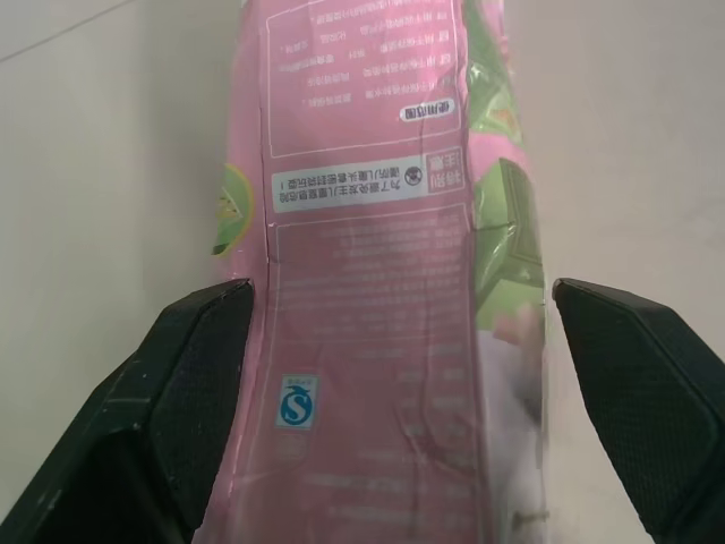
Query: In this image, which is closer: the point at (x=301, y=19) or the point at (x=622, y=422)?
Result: the point at (x=622, y=422)
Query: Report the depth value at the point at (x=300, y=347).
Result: ~9.3 cm
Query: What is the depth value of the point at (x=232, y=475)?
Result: ~8.8 cm
